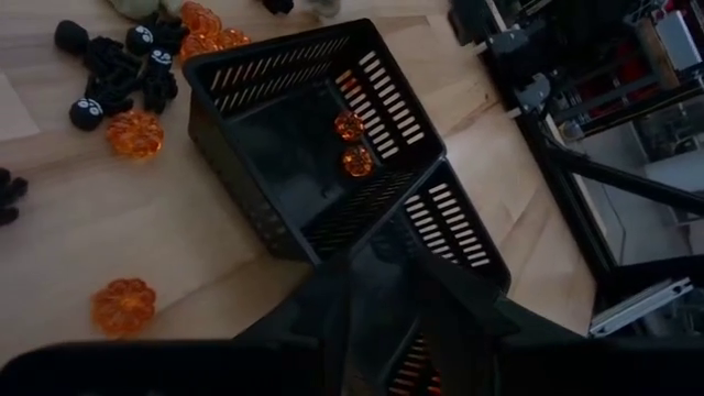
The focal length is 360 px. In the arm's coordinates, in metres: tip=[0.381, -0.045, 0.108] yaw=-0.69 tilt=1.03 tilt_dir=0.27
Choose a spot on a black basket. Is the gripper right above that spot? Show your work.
Black basket: at (320, 132)
Where the gripper would land: (225, 303)
Gap right in the image ≈ 0.050 m
Gap up in the image ≈ 0.127 m
Image right, in the arm's axes = (cos(yaw), sin(yaw)) = (cos(-0.69), sin(-0.69)) = (0.771, -0.637)
Image up, in the arm's axes = (-sin(yaw), cos(yaw)) = (0.637, 0.771)
Move = gap right × image right + gap up × image up = 0.050 × (0.771, -0.637) + 0.127 × (0.637, 0.771) = (0.119, 0.066) m
Goal = tip + move = (0.381, -0.045) + (0.119, 0.066) = (0.500, 0.021) m
Distance to move = √(0.119² + 0.066²) = 0.136 m
Lined up (within 0.02 m)? 0.136 ≥ 0.02, so no
